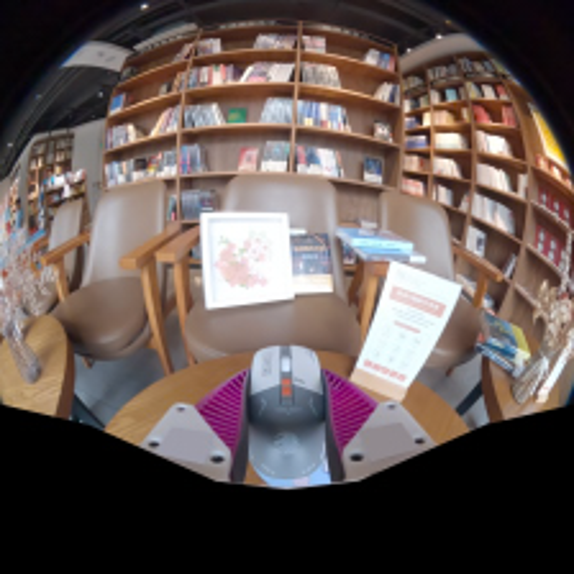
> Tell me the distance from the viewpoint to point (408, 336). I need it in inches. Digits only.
10.9
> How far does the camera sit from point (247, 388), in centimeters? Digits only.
12.3
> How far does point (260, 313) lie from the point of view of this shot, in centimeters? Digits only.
65.1
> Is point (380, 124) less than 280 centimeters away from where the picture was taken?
Yep
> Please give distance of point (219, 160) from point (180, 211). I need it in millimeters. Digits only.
542
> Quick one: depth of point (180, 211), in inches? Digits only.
61.4
